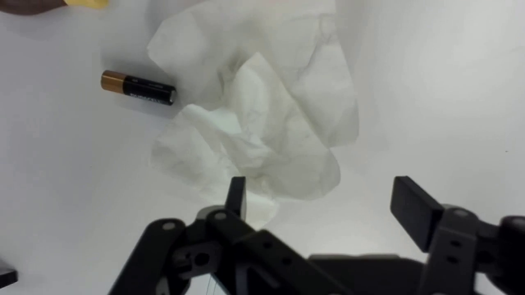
If the white tissue slid into the cylindrical copper-and-black battery at pixel (x=141, y=88), which way would the cylindrical copper-and-black battery at pixel (x=141, y=88) get knocked from the camera's view, left or right?
Answer:
left
Which way should I slide the crop box to centre the cylindrical copper-and-black battery at pixel (x=141, y=88), left or right?
Answer:
left
